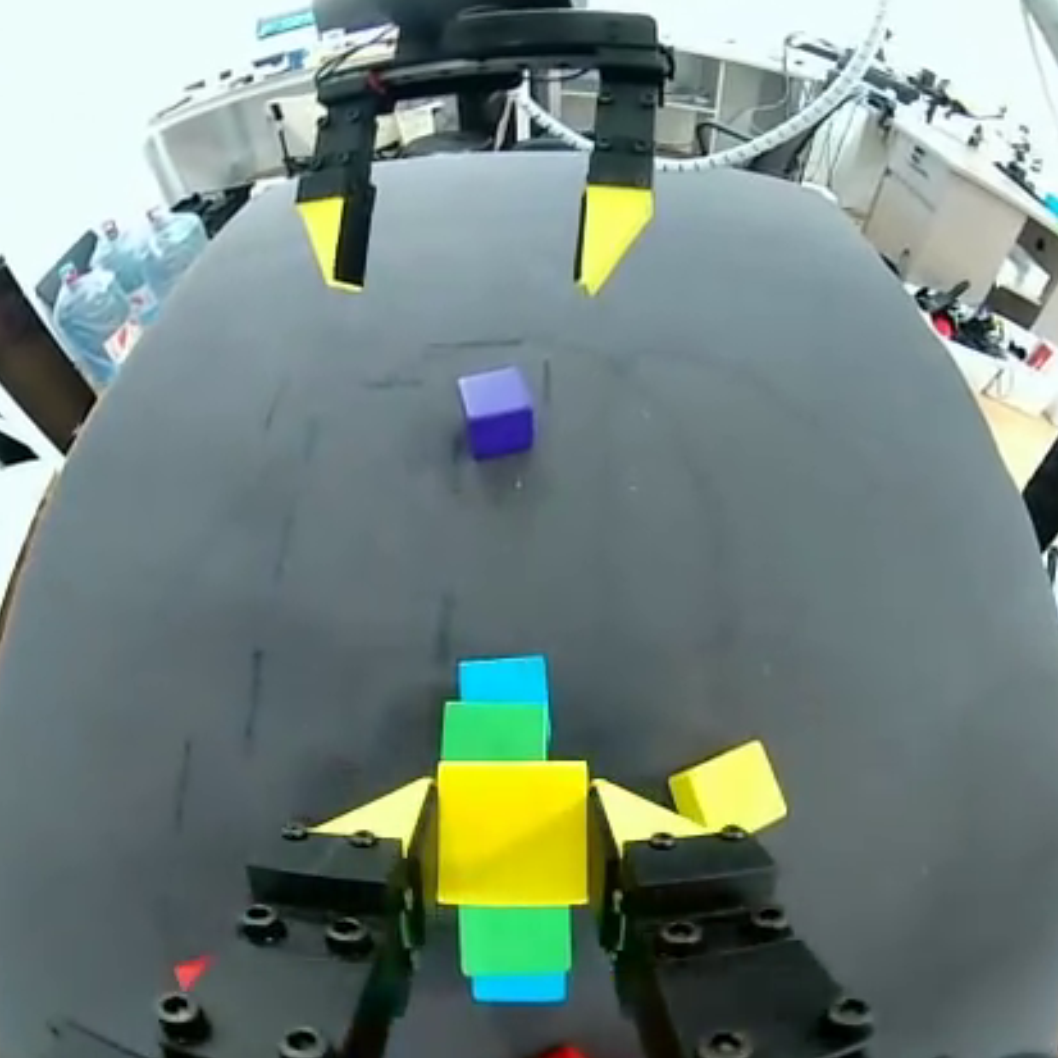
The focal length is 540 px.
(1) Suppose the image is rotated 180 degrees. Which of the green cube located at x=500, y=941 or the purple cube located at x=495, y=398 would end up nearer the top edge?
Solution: The green cube
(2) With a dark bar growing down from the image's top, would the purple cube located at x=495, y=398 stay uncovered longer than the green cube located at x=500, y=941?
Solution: No
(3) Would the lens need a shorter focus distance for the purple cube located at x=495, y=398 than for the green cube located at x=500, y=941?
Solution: No
